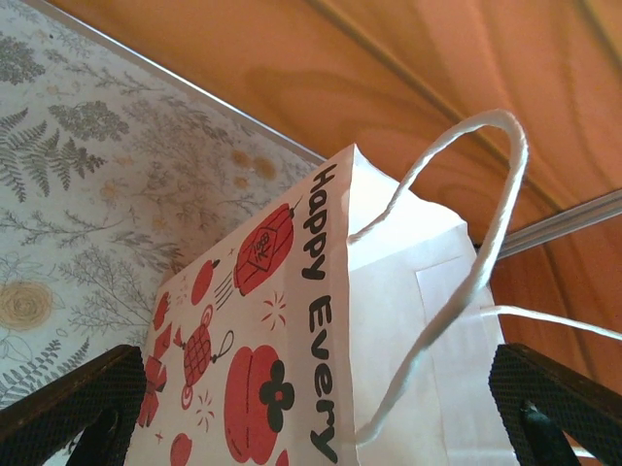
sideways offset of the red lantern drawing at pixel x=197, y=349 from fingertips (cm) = left 7.7
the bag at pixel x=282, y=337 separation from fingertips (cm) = 9.1
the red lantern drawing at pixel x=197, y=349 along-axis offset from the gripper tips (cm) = 11.6
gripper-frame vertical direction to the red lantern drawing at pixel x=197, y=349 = down
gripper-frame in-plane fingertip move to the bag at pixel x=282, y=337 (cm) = left 1.7, down 5.5
